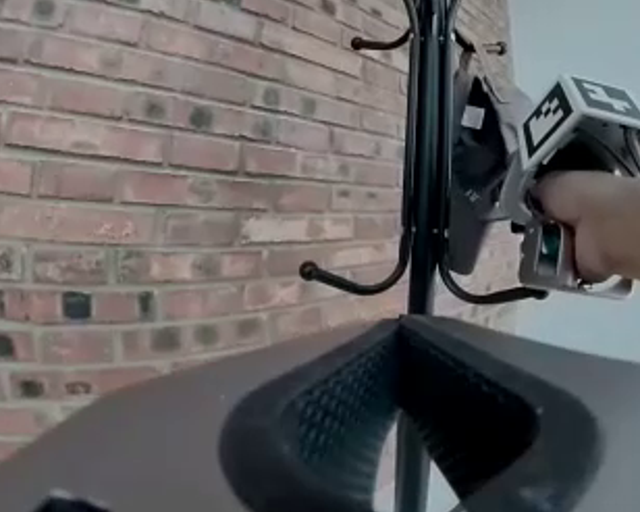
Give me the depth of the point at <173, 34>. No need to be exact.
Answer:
42cm
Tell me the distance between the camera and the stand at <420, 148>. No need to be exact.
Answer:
33cm
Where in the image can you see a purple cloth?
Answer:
No purple cloth in view
